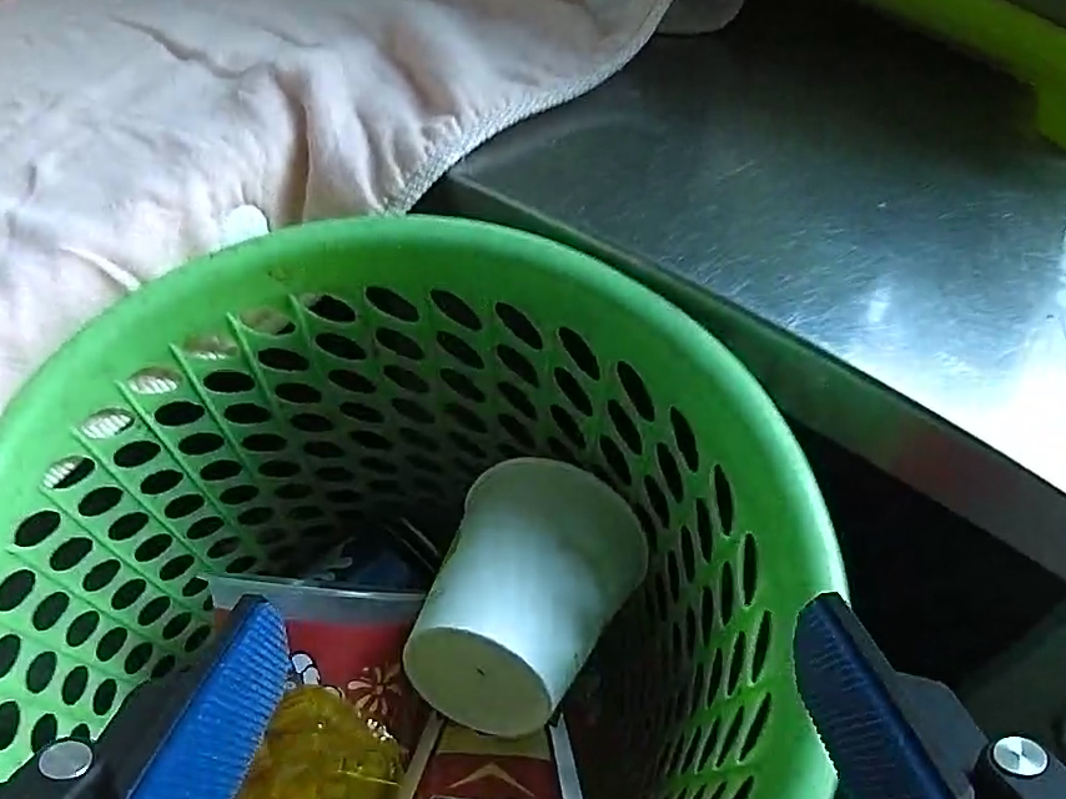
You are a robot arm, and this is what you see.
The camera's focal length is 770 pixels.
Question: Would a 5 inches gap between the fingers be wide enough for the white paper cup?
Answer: Yes.

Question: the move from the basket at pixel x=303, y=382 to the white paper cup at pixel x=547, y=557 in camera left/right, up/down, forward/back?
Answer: Right by 3.7 inches, down by 2.3 inches and back by 1.5 inches.

